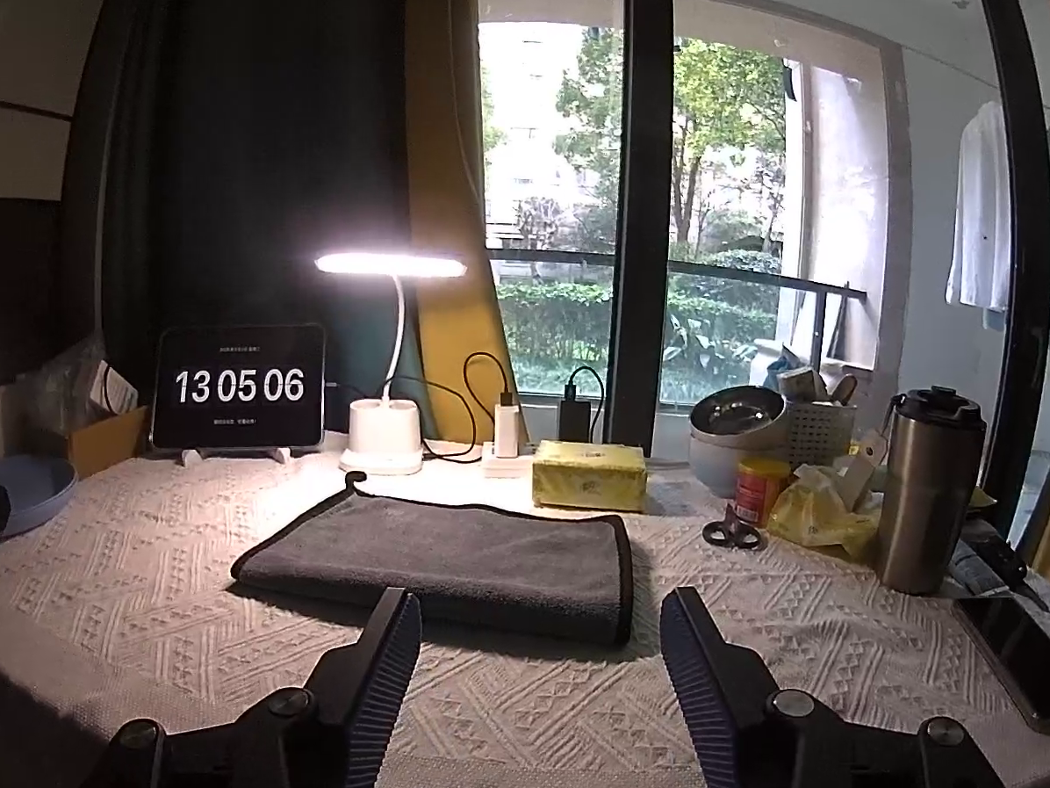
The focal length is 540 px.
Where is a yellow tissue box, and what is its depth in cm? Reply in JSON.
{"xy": [602, 477], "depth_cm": 56.5}
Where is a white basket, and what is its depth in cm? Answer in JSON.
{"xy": [817, 430], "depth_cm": 60.7}
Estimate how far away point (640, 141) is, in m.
0.709
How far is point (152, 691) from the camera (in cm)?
24.0
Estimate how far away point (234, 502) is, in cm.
51.7
